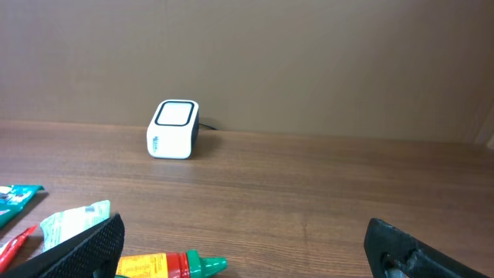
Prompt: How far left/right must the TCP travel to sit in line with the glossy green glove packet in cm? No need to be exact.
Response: Seen from the wrist camera, the glossy green glove packet is offset from the fingertips by 34 centimetres left.

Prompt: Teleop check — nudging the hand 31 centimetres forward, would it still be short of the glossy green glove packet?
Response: No.

